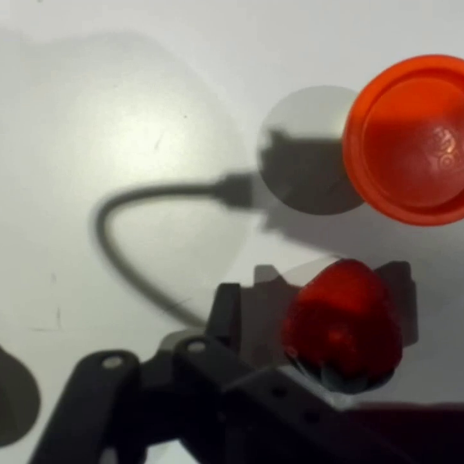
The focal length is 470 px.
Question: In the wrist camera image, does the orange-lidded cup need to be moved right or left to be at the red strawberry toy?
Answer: Left

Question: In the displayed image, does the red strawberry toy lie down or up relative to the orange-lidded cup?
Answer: Down

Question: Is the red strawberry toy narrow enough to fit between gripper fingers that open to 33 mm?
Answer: Nope

